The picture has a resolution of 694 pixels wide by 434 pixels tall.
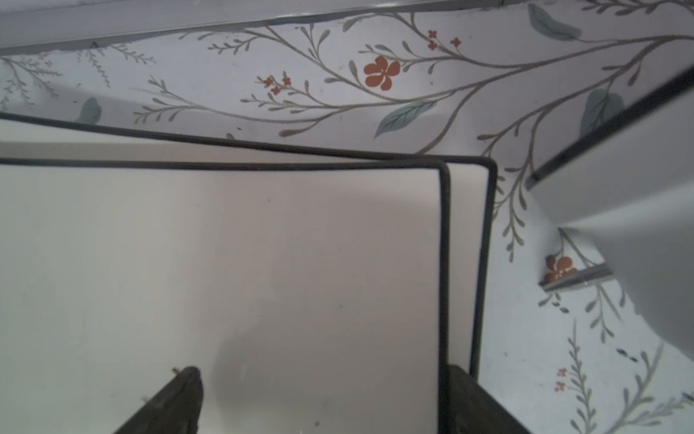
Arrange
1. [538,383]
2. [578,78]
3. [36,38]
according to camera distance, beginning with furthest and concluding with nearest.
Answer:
1. [36,38]
2. [578,78]
3. [538,383]

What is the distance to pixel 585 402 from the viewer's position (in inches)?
3.96

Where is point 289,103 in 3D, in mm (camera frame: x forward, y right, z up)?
(127, -27, 49)

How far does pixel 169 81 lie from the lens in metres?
0.14

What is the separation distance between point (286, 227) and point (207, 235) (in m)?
0.03

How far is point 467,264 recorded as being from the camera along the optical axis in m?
0.11

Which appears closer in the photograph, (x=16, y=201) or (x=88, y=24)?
(x=16, y=201)

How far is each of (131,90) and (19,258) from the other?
0.09m

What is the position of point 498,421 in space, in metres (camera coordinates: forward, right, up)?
(0.065, 0.035, -0.044)

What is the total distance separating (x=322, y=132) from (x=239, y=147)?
0.04m

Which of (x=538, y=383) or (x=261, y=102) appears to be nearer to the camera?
(x=538, y=383)

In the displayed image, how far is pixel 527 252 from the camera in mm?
106

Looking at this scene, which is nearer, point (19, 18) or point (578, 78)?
point (578, 78)

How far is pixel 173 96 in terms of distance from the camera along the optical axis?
13.4 centimetres

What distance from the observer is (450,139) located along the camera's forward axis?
12.3 centimetres

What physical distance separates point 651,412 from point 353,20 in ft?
0.60

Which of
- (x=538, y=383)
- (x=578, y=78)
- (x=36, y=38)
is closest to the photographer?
(x=538, y=383)

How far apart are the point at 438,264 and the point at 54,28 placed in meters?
0.23

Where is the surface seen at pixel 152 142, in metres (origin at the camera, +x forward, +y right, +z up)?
(0.120, -0.087, 0.031)

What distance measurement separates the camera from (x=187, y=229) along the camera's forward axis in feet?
0.37

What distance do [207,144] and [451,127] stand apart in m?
0.11

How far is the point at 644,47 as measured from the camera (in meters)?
0.12

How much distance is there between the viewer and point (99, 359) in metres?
0.11
